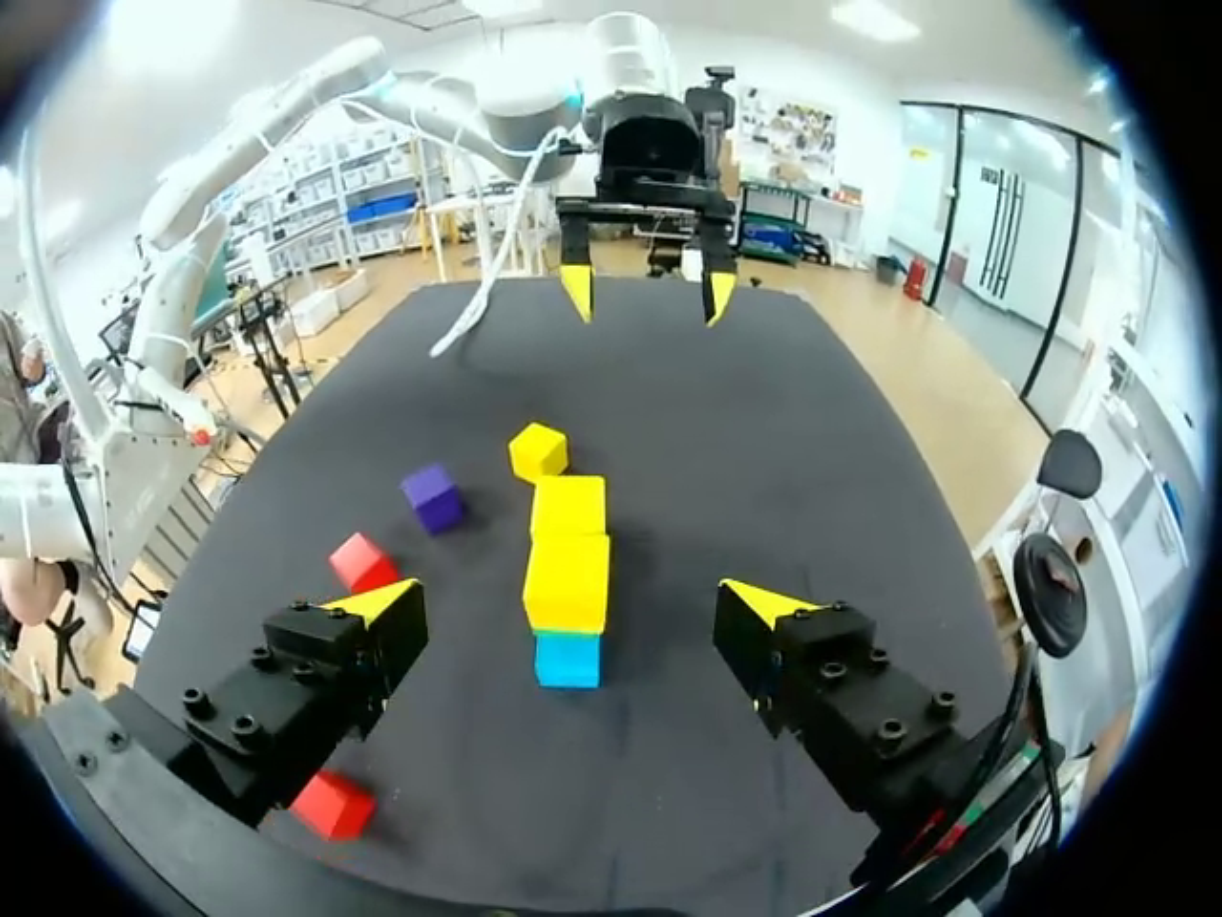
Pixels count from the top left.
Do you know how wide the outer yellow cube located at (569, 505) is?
2.9 centimeters
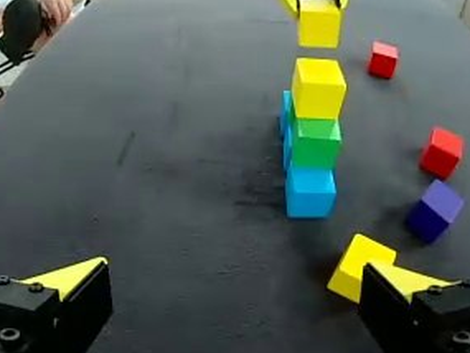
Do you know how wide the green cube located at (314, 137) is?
3.2 centimeters
